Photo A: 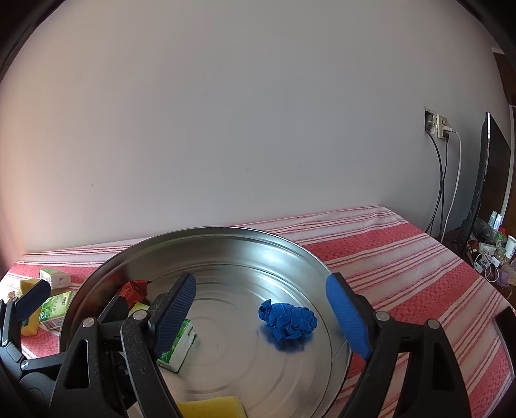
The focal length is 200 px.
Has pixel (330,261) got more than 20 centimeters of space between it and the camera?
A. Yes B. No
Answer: A. Yes
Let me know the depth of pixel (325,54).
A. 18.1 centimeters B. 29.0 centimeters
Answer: B. 29.0 centimeters
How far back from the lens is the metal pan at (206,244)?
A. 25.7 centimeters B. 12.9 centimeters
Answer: A. 25.7 centimeters
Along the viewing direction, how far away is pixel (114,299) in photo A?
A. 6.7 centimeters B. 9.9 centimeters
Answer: B. 9.9 centimeters
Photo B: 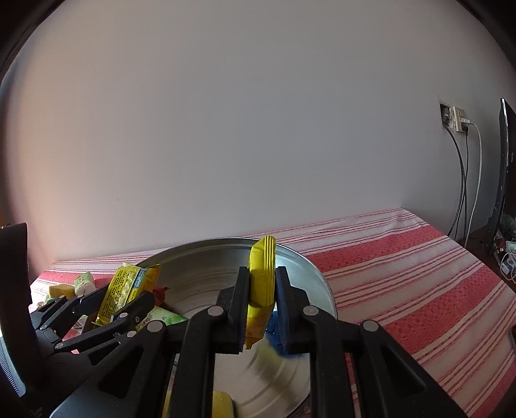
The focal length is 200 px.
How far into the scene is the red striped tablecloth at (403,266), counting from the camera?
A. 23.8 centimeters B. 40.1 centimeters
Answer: A. 23.8 centimeters
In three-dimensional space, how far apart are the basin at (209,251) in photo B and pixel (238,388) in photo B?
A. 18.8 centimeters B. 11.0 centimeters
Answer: A. 18.8 centimeters
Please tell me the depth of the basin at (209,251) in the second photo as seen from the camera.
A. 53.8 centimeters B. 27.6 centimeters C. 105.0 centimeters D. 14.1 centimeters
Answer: B. 27.6 centimeters
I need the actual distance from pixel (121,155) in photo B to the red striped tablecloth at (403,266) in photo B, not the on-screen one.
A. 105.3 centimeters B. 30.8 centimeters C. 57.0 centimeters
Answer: C. 57.0 centimeters
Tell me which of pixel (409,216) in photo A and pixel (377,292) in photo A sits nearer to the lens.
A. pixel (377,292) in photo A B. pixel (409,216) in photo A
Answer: A. pixel (377,292) in photo A
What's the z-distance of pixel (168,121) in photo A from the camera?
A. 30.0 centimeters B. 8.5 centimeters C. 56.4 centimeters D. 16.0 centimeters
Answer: A. 30.0 centimeters
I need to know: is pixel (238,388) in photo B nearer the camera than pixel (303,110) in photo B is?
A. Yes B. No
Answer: A. Yes
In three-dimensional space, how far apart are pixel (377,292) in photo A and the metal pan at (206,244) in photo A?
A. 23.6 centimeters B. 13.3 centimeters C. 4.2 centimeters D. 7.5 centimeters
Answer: A. 23.6 centimeters
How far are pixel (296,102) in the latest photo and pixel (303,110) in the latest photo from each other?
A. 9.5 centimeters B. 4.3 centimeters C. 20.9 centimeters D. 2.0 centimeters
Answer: D. 2.0 centimeters
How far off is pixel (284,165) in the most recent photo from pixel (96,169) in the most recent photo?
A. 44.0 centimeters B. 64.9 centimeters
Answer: A. 44.0 centimeters
